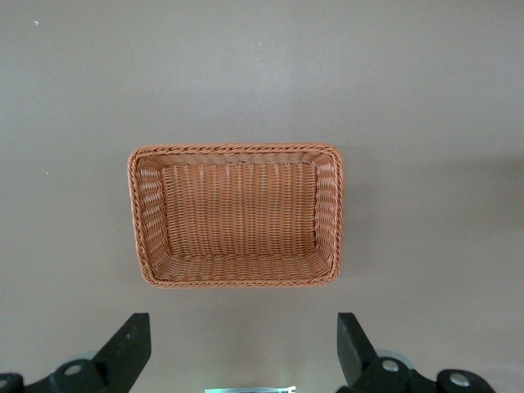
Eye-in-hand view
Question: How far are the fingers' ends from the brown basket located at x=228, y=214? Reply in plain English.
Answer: Distance from the fingertips to the brown basket located at x=228, y=214: 41.9 centimetres.

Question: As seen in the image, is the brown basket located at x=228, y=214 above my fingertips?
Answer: Yes.

